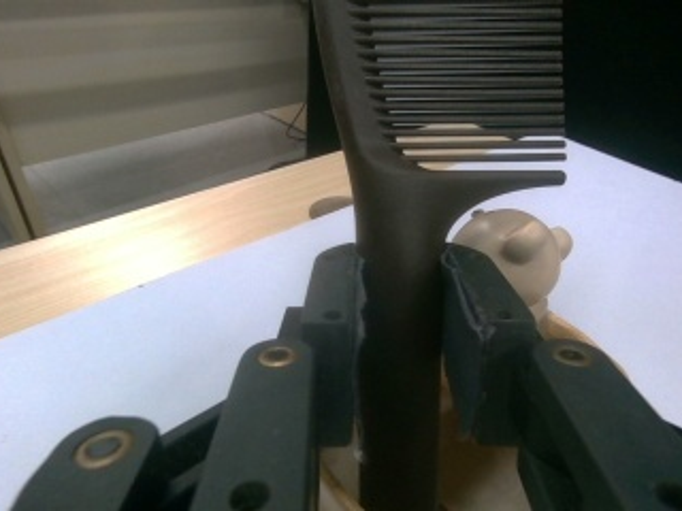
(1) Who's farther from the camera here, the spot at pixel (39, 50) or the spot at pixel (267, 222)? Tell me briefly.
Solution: It's the spot at pixel (39, 50).
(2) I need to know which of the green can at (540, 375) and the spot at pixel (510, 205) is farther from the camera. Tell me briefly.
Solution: I'd need a view that shows the green can, and this one doesn't.
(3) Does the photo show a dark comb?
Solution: yep
